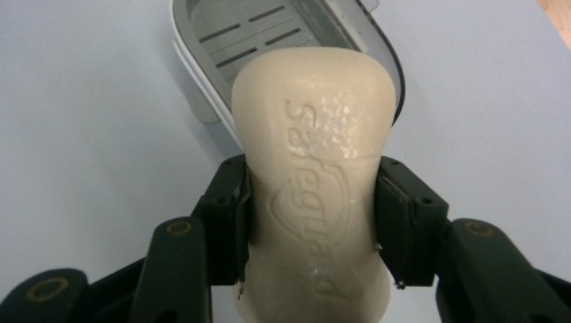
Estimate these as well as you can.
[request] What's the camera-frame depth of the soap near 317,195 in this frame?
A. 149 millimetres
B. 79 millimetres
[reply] B.
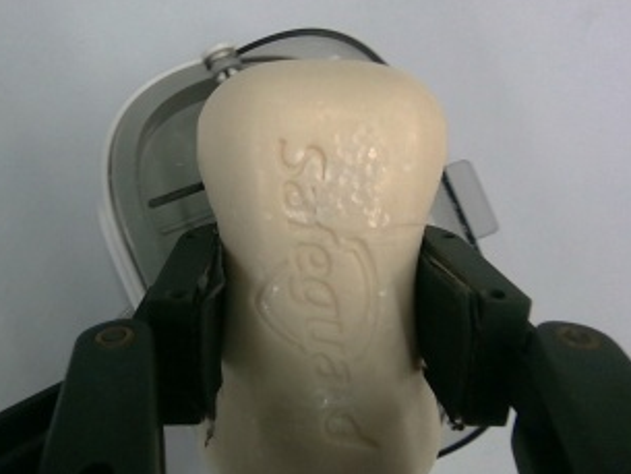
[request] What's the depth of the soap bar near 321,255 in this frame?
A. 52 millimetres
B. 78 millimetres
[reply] B.
